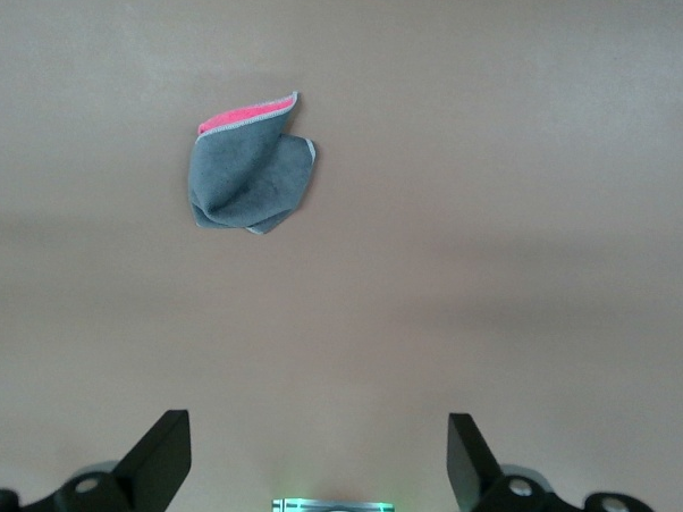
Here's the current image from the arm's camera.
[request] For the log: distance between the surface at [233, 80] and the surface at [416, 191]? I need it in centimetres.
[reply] Somewhere around 26.3 centimetres.
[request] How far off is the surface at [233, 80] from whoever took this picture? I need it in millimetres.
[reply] The depth is 533 millimetres.
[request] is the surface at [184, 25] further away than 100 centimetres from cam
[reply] no
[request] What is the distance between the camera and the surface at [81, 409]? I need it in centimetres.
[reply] Somewhere near 65.7 centimetres.
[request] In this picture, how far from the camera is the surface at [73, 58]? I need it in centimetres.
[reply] I'd estimate 52.9 centimetres.
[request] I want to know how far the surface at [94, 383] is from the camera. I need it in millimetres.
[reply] Approximately 644 millimetres.
